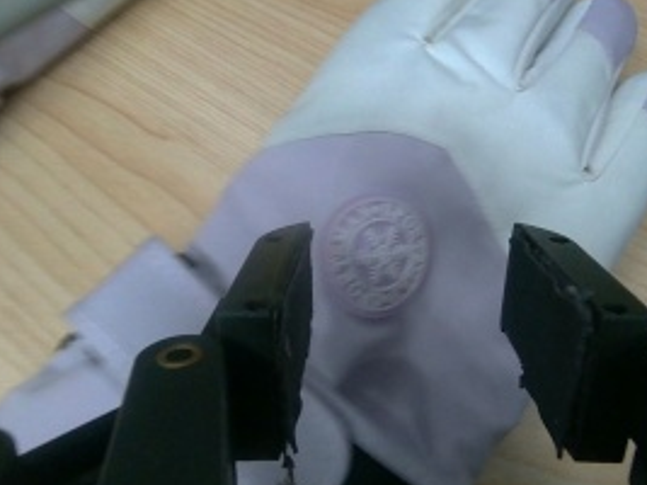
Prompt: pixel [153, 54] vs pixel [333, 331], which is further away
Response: pixel [153, 54]

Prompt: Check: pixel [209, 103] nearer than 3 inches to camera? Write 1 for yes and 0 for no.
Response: 0

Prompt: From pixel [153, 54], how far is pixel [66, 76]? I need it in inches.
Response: 1.3 inches

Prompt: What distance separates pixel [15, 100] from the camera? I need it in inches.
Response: 7.6 inches

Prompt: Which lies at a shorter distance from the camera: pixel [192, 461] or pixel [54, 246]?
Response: pixel [192, 461]

